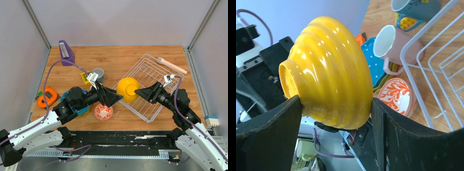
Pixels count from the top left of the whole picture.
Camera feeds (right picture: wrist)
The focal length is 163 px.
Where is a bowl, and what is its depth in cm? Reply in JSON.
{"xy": [328, 69], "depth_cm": 12.4}
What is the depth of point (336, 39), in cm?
12.9
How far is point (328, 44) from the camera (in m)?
0.128
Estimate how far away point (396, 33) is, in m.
0.366
